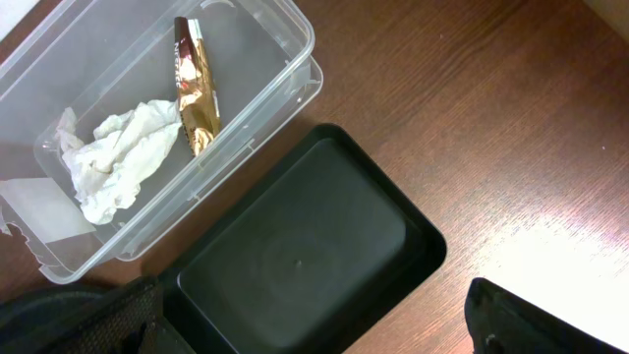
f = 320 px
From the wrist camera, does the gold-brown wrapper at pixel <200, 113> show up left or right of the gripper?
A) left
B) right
A
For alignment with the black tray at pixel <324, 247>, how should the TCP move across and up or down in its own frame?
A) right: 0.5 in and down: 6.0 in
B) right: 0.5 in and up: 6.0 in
A
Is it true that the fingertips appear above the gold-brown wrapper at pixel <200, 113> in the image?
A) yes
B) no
B
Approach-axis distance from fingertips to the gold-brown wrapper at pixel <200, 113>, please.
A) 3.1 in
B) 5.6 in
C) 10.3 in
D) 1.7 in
C
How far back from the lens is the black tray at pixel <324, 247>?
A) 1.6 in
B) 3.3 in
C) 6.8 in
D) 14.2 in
D
